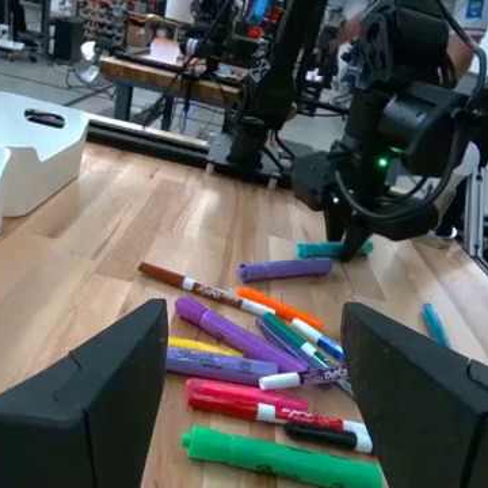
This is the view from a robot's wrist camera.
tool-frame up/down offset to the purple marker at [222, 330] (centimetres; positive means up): -12.9
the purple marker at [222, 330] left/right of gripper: left
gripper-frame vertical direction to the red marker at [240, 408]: down
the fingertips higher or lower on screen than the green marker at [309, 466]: higher
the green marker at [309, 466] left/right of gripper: right
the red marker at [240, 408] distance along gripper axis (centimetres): 13.9
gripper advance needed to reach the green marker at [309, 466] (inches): 3.9
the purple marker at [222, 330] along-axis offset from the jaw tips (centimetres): 21.6
